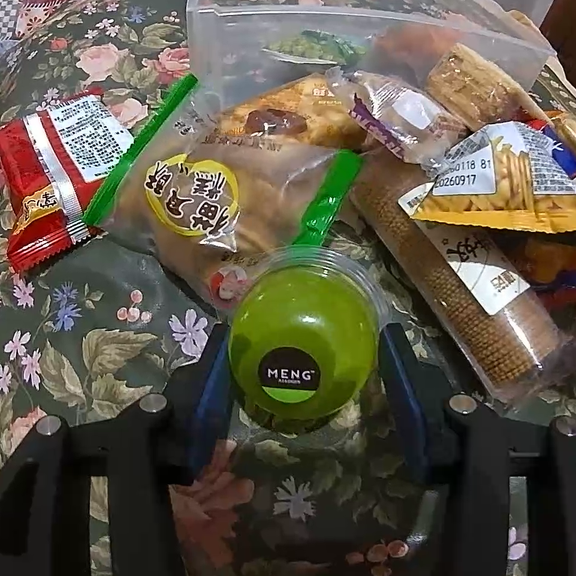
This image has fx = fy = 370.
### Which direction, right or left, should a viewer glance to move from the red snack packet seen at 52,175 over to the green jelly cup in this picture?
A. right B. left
A

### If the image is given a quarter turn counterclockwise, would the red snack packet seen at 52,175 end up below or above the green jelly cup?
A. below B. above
A

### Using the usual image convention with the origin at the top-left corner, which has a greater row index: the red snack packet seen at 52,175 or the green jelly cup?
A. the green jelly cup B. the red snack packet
A

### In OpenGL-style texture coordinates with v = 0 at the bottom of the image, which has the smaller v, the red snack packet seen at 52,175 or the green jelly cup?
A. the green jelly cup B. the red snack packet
A

